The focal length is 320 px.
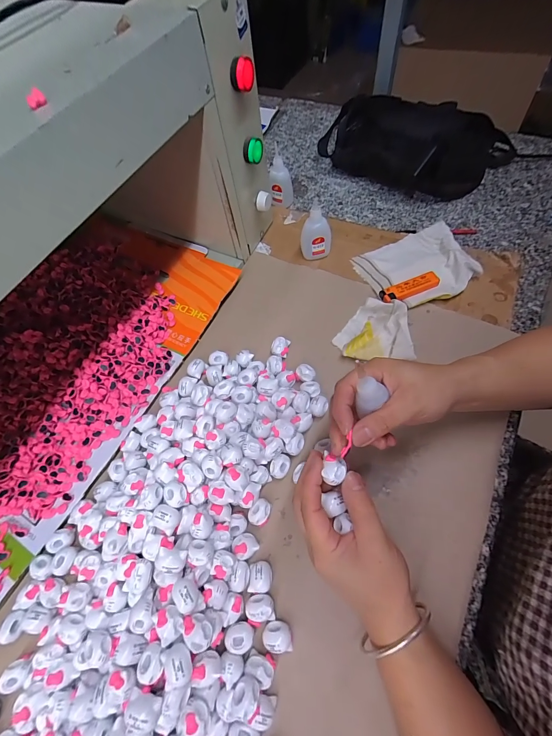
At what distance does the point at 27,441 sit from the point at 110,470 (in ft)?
0.38

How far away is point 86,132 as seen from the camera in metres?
0.23

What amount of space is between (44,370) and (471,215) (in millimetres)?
679

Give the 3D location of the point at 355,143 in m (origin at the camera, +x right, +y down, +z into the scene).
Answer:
(0.136, -0.387, 0.557)

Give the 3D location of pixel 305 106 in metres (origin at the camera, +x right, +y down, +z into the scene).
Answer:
(0.068, -0.593, 0.734)

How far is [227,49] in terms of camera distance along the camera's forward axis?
31.6cm

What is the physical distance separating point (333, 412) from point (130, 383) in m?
0.27

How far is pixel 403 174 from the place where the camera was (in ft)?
1.79

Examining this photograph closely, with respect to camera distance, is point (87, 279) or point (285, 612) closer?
point (285, 612)

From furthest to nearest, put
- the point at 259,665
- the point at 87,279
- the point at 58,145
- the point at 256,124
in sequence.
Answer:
the point at 87,279, the point at 256,124, the point at 259,665, the point at 58,145

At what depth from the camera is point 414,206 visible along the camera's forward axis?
1.827 feet

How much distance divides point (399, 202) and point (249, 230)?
0.902 feet

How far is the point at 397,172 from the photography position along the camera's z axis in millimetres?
548

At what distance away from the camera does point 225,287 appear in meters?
0.48

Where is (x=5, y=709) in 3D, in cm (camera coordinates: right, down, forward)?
(-24.7, 31.2, 29.5)

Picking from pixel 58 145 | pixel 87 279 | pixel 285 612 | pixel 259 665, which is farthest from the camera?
pixel 87 279

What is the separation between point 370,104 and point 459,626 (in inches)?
30.12

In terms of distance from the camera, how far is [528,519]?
30.8cm

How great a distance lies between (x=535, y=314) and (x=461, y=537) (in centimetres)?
31.4

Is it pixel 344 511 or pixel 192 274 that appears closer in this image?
pixel 344 511

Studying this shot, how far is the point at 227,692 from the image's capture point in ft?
0.88

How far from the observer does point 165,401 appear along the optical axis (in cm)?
40.4

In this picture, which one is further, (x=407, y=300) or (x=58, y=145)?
(x=407, y=300)
